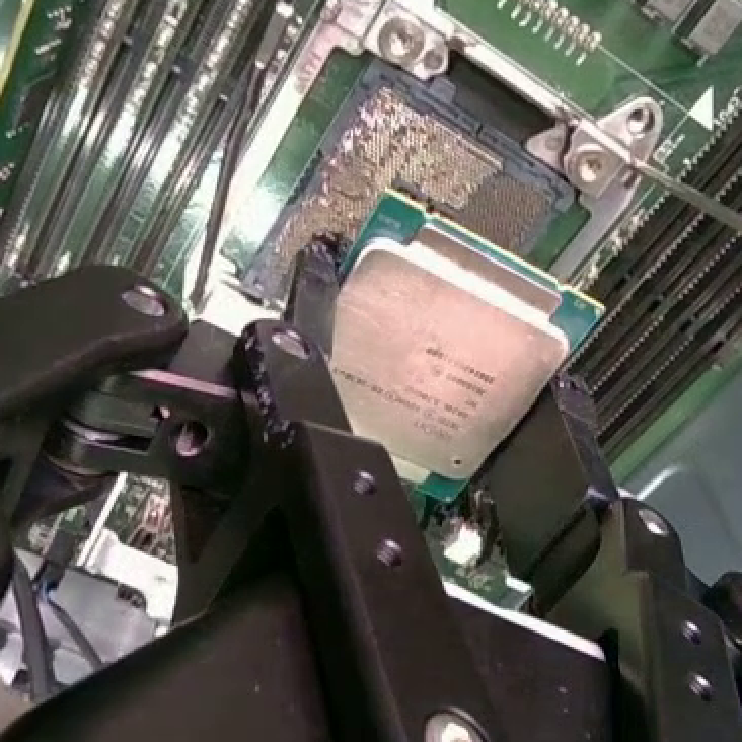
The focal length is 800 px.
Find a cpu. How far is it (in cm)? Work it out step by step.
Pixel: (442, 369)
Edges: (339, 291), (533, 400)
Apparent size = √((533 − 339)² + (400 − 291)²) = 223 px
True size ≈ 4.2 cm
Distance = focal length × true size / apparent size = 800 × 4.2 / 223 = 15.1 cm
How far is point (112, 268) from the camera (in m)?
0.109
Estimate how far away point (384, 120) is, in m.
0.163
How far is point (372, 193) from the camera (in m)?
0.171
